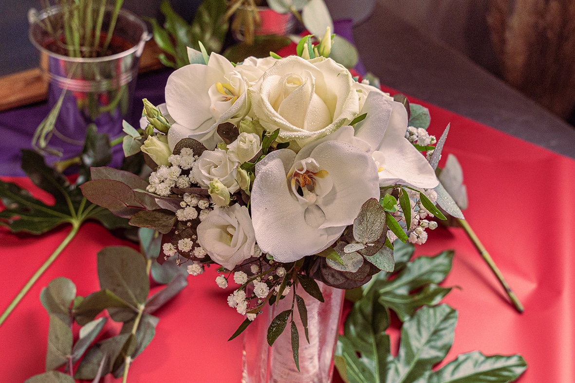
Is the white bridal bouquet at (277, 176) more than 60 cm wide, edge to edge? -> no
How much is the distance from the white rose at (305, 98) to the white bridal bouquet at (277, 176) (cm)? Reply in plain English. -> My estimate is 5.9 cm.
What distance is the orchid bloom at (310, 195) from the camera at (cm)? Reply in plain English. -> Somewhere near 58.1 cm.
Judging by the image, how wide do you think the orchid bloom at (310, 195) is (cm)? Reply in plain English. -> I'd estimate 9.9 cm.
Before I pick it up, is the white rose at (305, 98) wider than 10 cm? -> no
